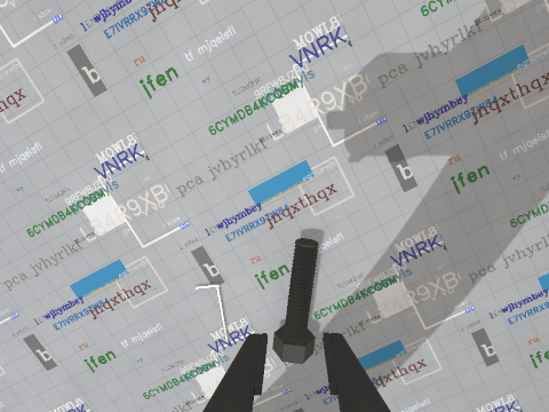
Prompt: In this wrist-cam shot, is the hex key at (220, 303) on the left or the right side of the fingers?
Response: left

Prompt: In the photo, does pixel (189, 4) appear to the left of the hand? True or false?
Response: True

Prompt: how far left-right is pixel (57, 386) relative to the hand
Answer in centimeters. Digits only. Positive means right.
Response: -22.6

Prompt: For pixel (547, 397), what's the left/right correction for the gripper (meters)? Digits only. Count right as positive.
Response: 0.238

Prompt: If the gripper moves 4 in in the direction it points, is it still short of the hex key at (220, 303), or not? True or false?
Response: True

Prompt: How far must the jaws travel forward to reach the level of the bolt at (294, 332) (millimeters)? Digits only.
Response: 146

